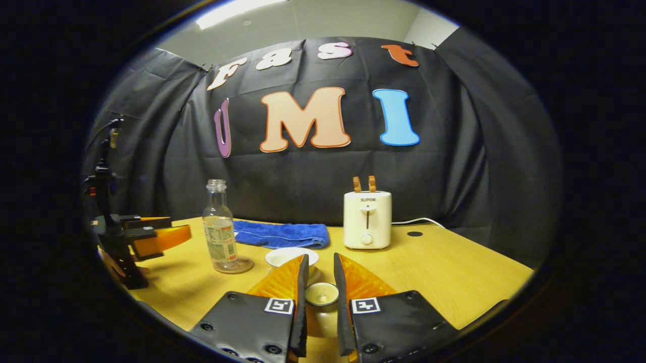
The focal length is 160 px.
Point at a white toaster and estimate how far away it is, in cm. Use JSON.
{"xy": [366, 205], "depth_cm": 38.8}
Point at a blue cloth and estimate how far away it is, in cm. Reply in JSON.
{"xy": [272, 236], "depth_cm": 45.4}
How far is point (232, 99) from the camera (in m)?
0.687
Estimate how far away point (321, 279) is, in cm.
25.6
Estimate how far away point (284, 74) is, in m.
0.645
